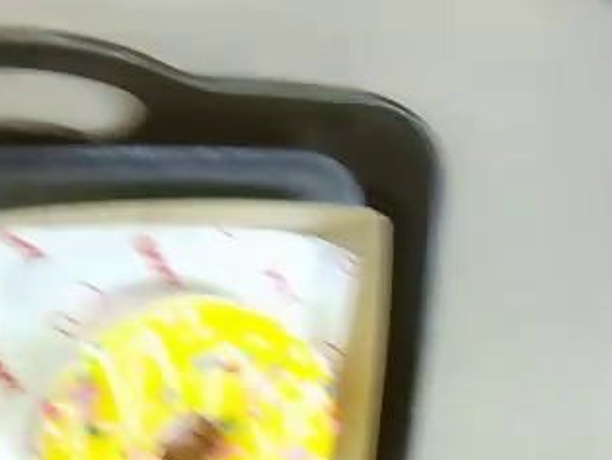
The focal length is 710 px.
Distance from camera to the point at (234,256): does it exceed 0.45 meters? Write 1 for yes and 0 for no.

0

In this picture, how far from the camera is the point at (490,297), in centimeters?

about 29.6 centimeters

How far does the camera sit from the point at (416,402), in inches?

about 9.8 inches

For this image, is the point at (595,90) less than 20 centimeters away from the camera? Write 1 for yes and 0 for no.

0

